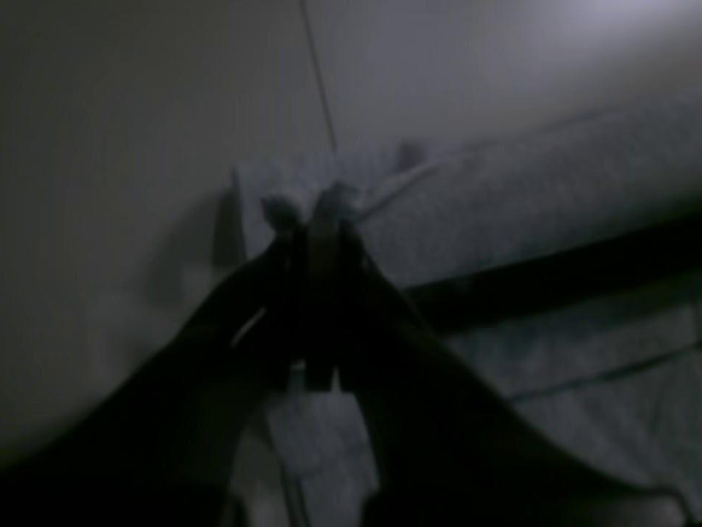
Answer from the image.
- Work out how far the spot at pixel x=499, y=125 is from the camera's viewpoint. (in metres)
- The depth of the spot at pixel x=499, y=125 is 0.202 metres.
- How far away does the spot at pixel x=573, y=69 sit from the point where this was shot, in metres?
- From the viewpoint of this photo, the spot at pixel x=573, y=69 is 0.214 metres away.
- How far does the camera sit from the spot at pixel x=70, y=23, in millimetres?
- From the viewpoint of this photo, the spot at pixel x=70, y=23 is 164 millimetres away.
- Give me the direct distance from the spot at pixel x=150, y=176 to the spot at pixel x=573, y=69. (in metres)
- The straight-line distance between the spot at pixel x=150, y=176 and the spot at pixel x=573, y=69 is 0.215 metres.
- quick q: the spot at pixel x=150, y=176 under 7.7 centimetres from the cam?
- nope
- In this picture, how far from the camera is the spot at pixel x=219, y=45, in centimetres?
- The spot at pixel x=219, y=45 sits 17.7 centimetres from the camera.
